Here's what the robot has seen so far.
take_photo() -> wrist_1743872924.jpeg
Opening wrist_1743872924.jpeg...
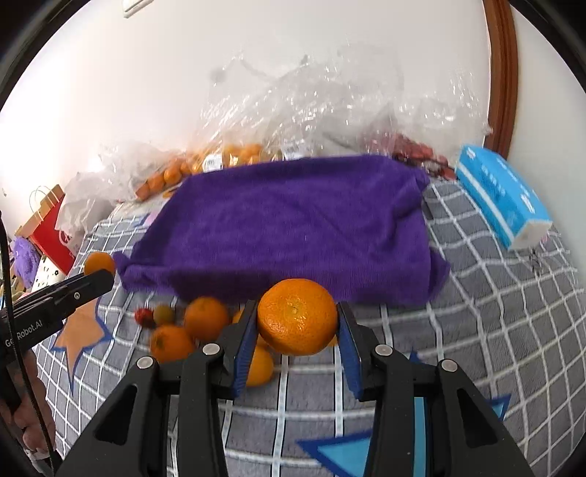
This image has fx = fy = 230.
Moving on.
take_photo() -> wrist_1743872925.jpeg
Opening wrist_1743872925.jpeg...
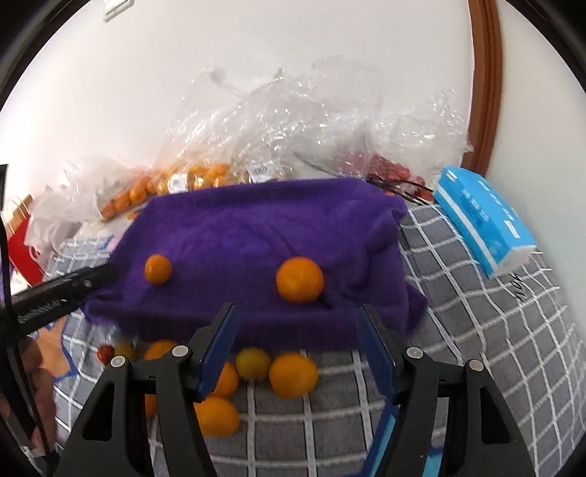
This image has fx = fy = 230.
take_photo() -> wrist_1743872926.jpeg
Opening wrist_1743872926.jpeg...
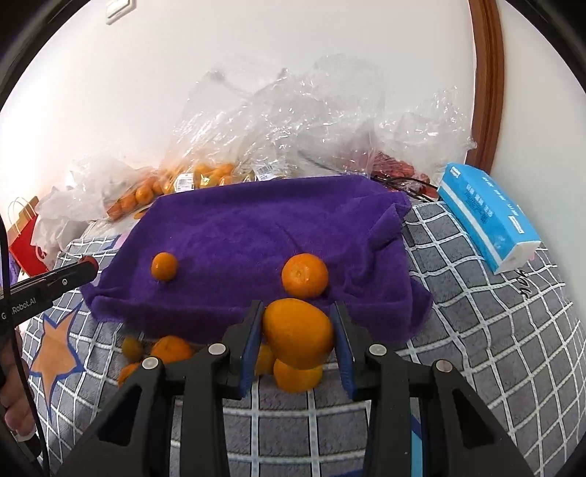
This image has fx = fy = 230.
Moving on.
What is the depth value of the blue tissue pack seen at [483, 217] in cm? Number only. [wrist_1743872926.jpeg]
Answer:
19.8
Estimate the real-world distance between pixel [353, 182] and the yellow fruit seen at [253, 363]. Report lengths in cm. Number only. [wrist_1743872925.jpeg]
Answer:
25.1
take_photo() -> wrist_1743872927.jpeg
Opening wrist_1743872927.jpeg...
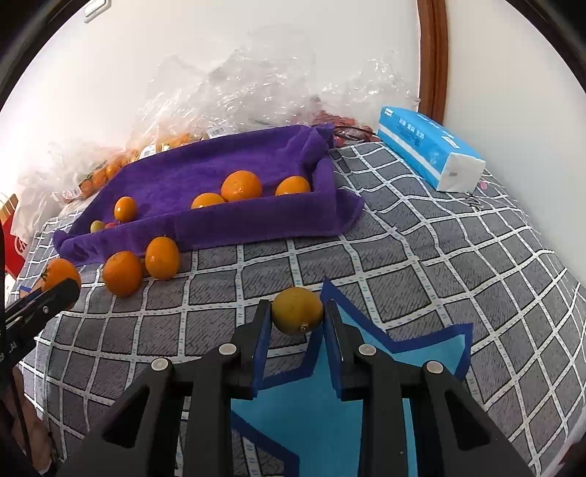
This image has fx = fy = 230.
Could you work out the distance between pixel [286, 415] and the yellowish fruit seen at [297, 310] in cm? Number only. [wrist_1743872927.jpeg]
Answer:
5.8
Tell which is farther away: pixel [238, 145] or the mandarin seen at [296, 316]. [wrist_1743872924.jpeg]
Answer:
pixel [238, 145]
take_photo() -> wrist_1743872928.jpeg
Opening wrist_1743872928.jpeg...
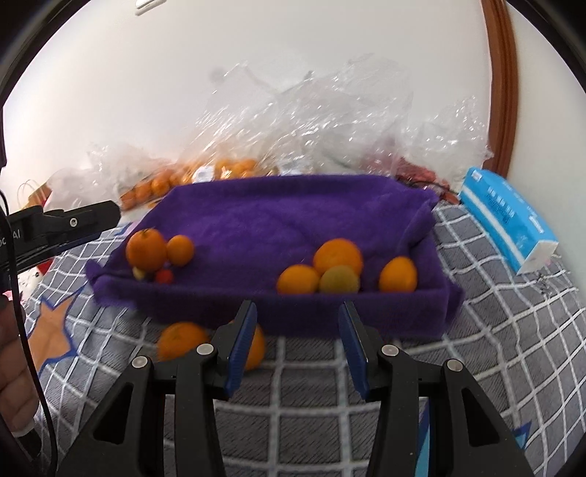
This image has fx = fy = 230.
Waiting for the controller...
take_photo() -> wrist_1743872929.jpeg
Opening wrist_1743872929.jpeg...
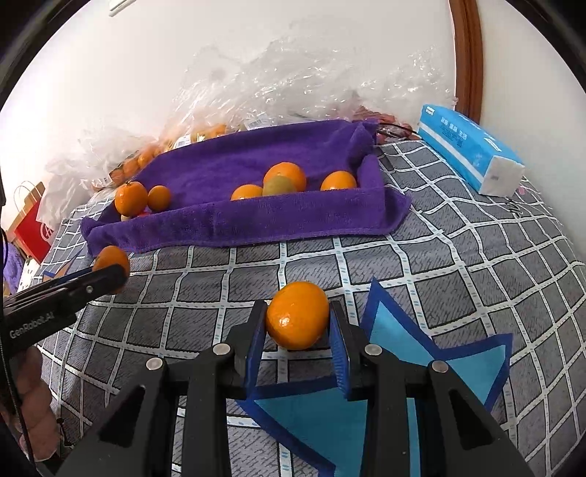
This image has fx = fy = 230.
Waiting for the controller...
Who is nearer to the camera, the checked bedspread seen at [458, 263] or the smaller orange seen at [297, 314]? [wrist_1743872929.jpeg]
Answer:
smaller orange
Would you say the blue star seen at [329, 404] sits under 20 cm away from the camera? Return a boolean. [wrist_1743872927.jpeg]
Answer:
true
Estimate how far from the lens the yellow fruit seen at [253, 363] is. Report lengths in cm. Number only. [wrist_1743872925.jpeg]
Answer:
14.8
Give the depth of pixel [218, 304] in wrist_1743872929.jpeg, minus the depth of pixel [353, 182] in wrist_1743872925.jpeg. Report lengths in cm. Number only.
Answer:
-14.2
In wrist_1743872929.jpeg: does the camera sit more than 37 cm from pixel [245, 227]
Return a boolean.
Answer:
false
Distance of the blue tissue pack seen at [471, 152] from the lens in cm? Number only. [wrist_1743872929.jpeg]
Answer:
18.4
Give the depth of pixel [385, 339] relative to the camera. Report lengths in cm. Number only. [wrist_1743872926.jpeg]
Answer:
15.8
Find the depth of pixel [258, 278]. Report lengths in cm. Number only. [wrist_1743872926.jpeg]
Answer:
22.6
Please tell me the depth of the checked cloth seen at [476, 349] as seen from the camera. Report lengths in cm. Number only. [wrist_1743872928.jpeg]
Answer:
12.1
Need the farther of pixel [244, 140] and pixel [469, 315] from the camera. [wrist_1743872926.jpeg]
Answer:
pixel [244, 140]
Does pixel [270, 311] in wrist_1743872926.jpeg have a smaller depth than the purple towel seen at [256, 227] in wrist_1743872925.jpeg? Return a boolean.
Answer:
true
